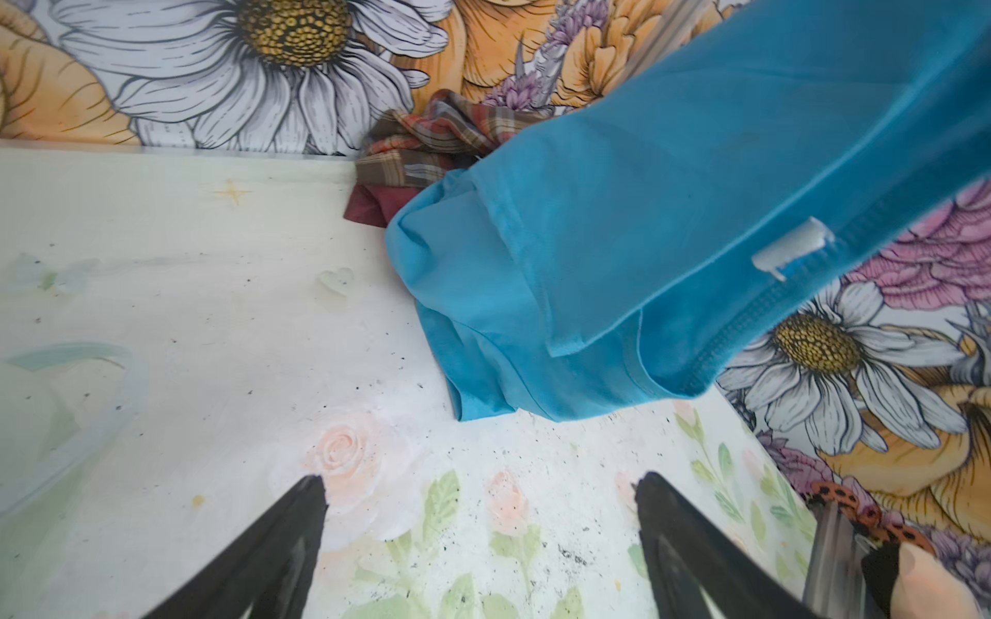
Operator question: is the maroon cloth @ x=377, y=202 on the right of the gripper?
Answer:
No
Along the approach axis only, how far from the fingertips to the maroon cloth @ x=377, y=202, in centimetres? Round it.
Answer:
36
